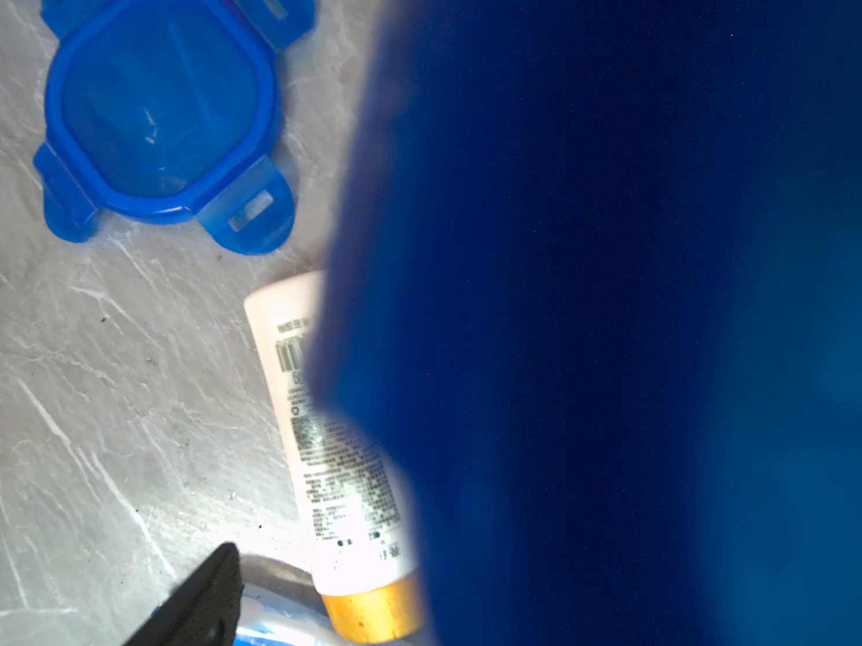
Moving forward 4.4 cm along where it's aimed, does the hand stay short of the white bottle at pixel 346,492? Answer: no
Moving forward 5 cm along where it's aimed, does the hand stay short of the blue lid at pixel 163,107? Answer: yes
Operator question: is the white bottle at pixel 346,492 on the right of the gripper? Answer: no
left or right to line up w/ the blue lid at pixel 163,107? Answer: In this image, the blue lid at pixel 163,107 sits on the gripper's left.
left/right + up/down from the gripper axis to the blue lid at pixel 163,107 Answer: To center the blue lid at pixel 163,107 on the tool axis, the gripper moves 8.4 cm to the left and 9.5 cm up.
